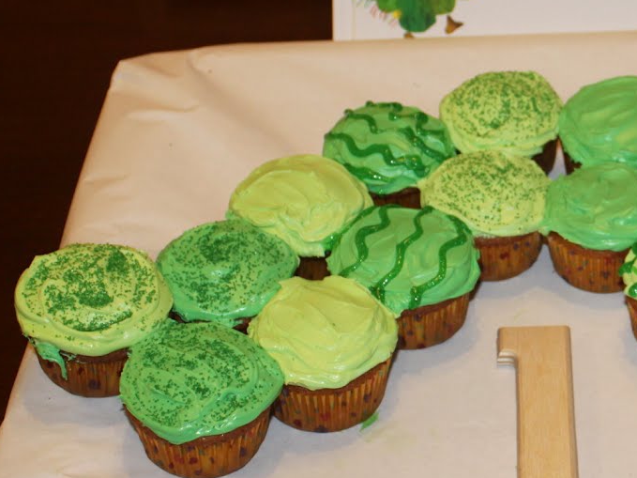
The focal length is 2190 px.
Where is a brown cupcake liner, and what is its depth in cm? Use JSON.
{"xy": [204, 450], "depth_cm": 99.5}
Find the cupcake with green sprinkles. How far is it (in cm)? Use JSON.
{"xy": [199, 398], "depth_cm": 99.0}
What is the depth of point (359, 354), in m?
1.019
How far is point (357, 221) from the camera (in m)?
1.091
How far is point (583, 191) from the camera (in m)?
1.109
